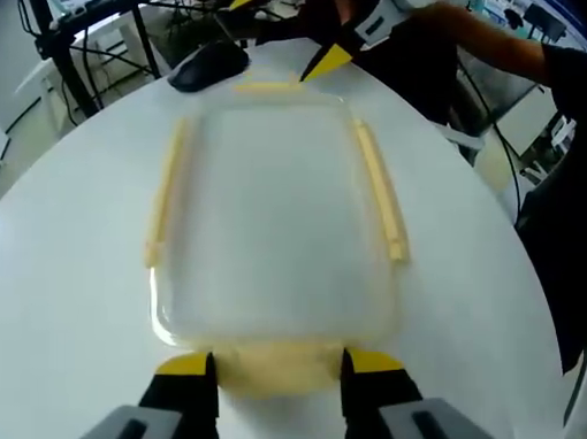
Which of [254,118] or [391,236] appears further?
[254,118]

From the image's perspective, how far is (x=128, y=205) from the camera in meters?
0.156

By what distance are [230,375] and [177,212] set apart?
0.363 feet

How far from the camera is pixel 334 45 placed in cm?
16.7

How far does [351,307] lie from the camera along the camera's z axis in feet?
0.432

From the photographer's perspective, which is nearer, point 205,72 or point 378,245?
point 378,245

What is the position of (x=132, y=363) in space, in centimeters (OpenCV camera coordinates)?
(-9.9, 8.8, 10.6)

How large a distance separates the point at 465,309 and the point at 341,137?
0.166 meters

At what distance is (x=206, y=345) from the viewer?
4.58 inches

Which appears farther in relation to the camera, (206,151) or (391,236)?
(206,151)

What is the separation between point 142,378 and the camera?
10.2 centimetres

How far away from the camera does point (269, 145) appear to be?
0.605 ft

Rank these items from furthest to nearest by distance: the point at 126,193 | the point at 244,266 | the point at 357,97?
the point at 357,97
the point at 126,193
the point at 244,266

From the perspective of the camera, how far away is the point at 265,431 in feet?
0.313

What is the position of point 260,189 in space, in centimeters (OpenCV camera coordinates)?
(-2.2, -2.1, 16.5)

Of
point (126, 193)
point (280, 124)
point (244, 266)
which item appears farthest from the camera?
point (280, 124)

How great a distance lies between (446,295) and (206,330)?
0.156m

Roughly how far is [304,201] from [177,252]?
0.089m

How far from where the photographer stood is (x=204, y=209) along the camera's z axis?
0.511 ft

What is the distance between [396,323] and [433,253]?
2.28 inches

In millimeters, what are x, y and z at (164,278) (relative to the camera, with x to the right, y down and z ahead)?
(-81, 36, 132)

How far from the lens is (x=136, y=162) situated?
17.5cm

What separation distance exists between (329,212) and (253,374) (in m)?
0.109
